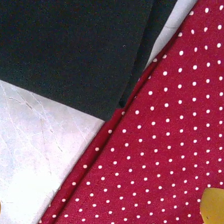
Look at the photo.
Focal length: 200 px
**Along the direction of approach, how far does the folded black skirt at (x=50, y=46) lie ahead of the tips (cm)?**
around 4.4 cm

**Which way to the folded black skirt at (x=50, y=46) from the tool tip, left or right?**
left

